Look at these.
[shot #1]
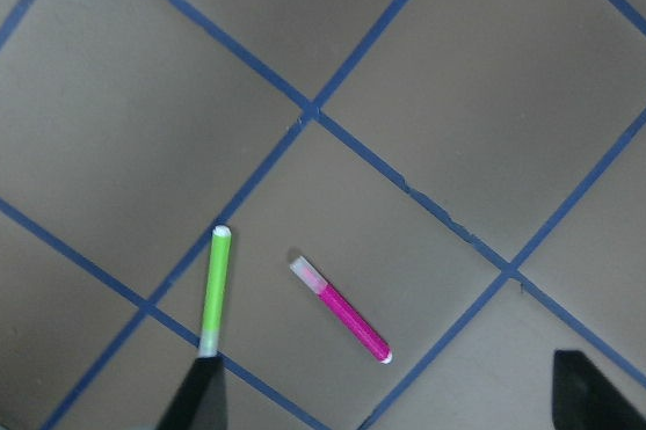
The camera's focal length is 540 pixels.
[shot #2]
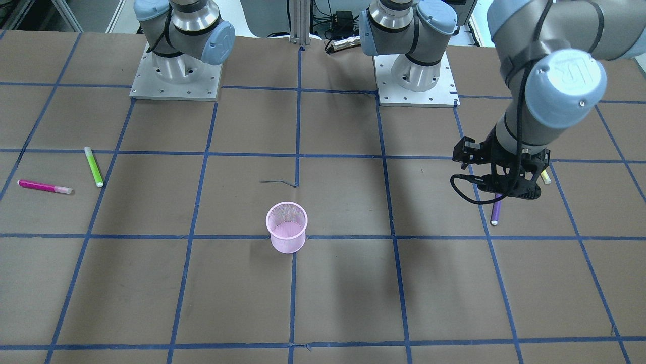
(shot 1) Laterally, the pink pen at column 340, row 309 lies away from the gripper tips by 0.7 in to the left.
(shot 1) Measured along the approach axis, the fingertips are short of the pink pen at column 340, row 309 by 12.9 in.
